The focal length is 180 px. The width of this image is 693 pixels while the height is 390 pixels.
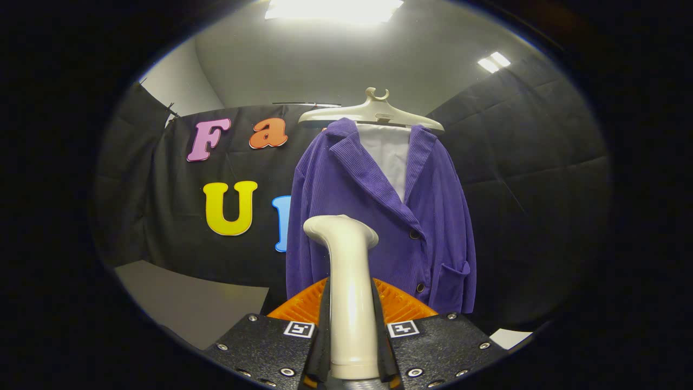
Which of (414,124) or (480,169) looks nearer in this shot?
(414,124)

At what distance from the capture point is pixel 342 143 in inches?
12.93

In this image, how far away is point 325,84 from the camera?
7.121 feet

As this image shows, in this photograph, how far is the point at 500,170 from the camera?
1.874 feet

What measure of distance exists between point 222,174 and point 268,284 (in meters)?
0.742

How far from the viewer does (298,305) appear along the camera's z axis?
0.296 ft

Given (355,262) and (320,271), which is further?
(320,271)

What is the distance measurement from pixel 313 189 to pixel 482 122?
90.5 centimetres

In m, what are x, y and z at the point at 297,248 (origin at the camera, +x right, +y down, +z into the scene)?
(-0.103, 0.102, 0.318)

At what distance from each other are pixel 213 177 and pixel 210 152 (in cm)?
18.8

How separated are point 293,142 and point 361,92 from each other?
2.296m

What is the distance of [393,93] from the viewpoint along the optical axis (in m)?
2.422

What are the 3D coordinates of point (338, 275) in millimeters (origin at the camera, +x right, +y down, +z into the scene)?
(-9, 62, 120)

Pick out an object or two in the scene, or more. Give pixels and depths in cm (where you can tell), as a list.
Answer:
- black booth wall (520, 179)
- purple corduroy jacket (373, 216): 32.6 cm
- cream hanger (371, 111)

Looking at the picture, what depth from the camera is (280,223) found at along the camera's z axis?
0.868m

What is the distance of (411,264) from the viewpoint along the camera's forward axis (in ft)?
1.023

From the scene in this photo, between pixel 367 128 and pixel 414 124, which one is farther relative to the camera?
pixel 414 124

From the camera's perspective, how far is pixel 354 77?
2013mm
